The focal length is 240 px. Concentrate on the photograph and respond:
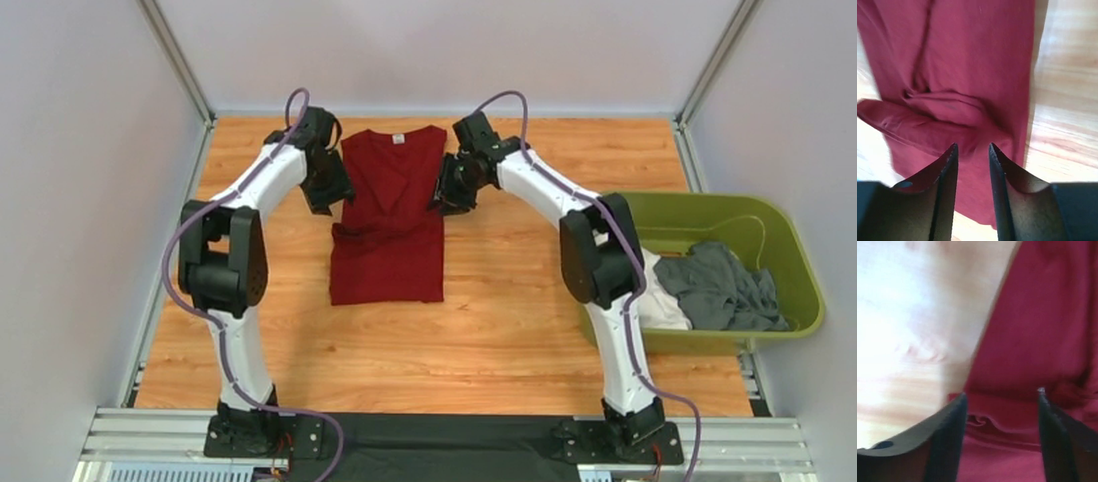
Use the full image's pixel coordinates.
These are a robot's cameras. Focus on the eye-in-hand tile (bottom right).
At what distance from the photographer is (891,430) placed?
0.226 metres

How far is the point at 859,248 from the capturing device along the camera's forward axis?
0.157m

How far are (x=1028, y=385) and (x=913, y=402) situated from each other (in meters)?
0.101

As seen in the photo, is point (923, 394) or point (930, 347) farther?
point (923, 394)

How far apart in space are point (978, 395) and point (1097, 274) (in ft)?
0.423

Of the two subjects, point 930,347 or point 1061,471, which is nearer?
point 1061,471

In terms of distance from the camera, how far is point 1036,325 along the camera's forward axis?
18.2cm

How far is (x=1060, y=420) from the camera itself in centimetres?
9.6

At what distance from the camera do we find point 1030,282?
0.168 m

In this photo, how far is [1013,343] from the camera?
189 millimetres

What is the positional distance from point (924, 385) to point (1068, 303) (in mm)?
133

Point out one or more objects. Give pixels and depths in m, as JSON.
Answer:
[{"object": "red cloth", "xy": [1091, 312], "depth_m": 0.173}]

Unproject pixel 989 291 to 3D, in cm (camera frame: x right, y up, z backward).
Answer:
(0.9, 5.1, -17.5)

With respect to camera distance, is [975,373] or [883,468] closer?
[883,468]

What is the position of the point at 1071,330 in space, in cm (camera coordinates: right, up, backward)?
(7.3, 2.4, -18.2)

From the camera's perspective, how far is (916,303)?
175 millimetres

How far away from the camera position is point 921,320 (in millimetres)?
181

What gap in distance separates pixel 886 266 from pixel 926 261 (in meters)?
0.026
